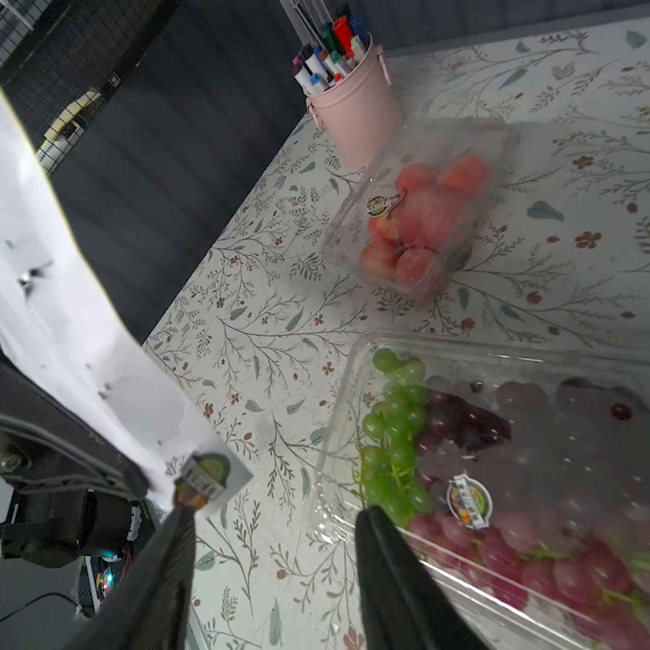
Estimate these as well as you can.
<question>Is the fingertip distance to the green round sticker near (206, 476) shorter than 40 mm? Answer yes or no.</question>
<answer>Yes</answer>
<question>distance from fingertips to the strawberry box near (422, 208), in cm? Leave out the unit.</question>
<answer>30.1</answer>
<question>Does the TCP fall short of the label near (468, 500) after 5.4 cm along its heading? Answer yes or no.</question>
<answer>Yes</answer>
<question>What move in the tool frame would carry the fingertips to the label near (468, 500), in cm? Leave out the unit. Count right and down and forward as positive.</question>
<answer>[+9.7, +7.7, +6.9]</answer>
